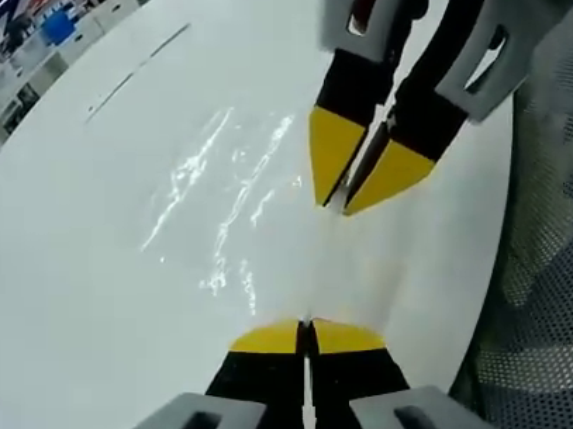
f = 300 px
What's the z-distance of pixel (494, 99) from the camera?
(A) 6.9 inches (B) 3.4 inches
(B) 3.4 inches
What is the depth value of pixel (209, 103)?
(A) 13.2 inches (B) 28.3 inches
(A) 13.2 inches
How far from pixel (209, 103) is pixel (95, 114)?
(A) 11.4 inches (B) 25.0 inches
(A) 11.4 inches
Please determine how far apart pixel (223, 128) and pixel (334, 68) are.
(A) 4.6 inches (B) 8.6 inches
(B) 8.6 inches
